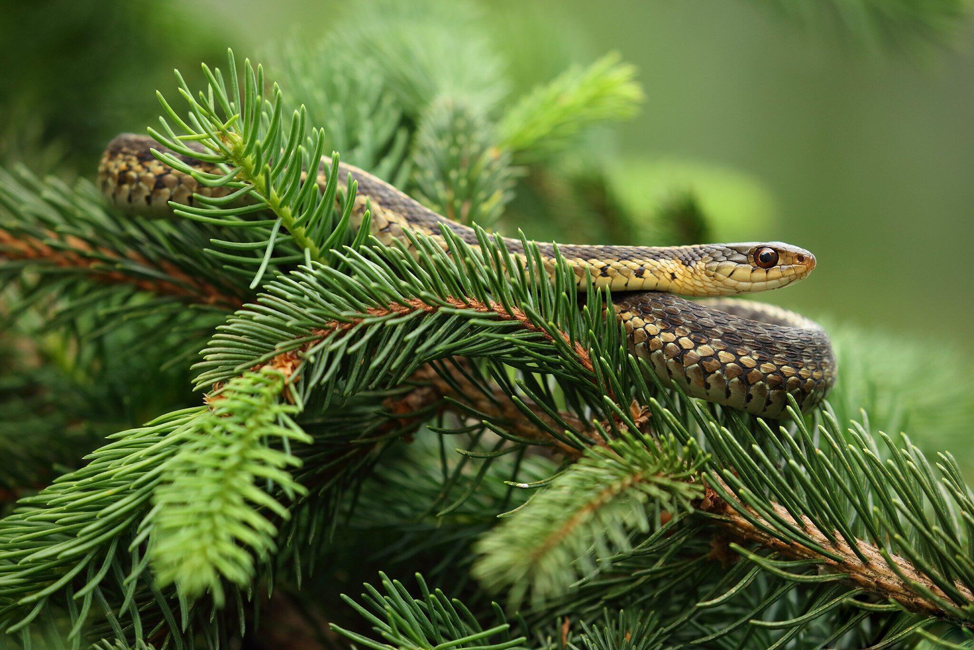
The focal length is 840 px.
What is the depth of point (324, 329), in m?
0.20
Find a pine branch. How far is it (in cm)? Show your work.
Location: (225, 488)
Edge pixels: (182, 594), (272, 371)
Size in the image = √((272 − 182)² + (594 − 371)²) = 240 px
Physical size ≈ 4.6 cm
Depth = focal length × physical size ÷ size in the image = 840 × 4.6 ÷ 240 = 16.1 cm
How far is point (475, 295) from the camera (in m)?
0.21
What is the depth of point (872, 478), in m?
0.19
